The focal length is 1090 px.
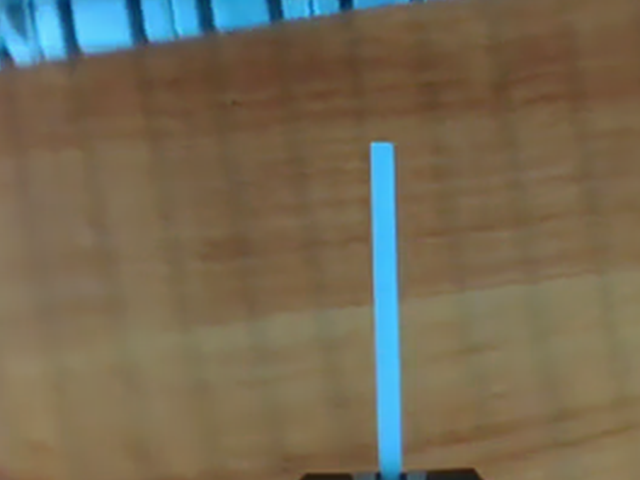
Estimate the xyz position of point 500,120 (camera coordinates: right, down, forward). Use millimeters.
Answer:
(100, -66, 598)

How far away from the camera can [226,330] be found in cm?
63.7

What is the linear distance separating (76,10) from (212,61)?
8.5cm

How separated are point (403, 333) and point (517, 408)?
0.077m

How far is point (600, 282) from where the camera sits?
597 mm

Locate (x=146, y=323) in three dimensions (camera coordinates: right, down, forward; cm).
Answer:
(-10.0, 4.8, 64.5)

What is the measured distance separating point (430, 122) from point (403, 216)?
55 mm

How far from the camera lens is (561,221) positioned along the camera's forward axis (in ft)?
1.960

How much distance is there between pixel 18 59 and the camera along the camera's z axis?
644mm

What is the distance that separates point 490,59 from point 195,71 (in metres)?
0.167

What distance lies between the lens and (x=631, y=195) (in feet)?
1.933

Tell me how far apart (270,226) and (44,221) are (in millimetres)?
133

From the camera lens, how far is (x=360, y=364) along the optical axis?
24.61 inches

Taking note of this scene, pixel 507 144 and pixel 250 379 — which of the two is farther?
pixel 250 379

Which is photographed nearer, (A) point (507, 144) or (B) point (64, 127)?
(A) point (507, 144)

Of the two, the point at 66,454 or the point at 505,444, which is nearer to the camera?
the point at 505,444

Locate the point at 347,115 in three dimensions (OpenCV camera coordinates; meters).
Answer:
(0.016, -0.070, 0.612)

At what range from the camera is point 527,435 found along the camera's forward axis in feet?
2.008

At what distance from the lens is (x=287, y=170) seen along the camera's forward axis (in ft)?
2.039

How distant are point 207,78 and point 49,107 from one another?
94mm

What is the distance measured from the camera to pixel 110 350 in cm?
65.0
